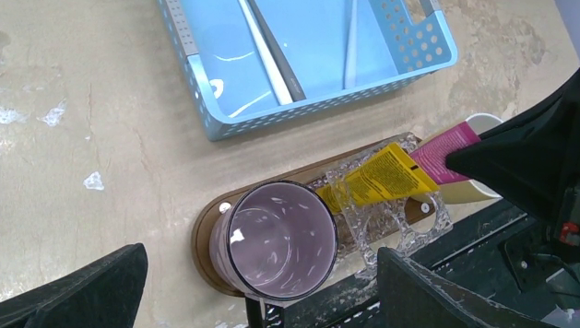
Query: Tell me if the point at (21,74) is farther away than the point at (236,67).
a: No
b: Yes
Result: a: No
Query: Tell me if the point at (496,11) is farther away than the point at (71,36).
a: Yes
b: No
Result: a: Yes
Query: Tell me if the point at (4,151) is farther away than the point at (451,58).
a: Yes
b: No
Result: b: No
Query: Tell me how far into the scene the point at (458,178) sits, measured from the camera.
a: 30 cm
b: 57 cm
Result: a: 30 cm
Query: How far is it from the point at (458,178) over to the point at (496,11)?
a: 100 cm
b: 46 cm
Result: b: 46 cm
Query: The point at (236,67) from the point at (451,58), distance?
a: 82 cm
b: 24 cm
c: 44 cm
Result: b: 24 cm
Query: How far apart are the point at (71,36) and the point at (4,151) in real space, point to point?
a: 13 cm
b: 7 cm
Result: a: 13 cm
